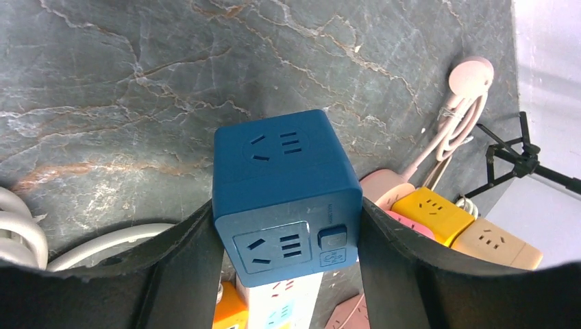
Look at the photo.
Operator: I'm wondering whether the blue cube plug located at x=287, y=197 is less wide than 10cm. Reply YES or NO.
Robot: YES.
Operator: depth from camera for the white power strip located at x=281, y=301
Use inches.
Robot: 10.1in.
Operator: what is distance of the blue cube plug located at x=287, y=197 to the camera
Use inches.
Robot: 4.2in.
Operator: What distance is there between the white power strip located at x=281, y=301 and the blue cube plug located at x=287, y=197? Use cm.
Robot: 18.4cm.
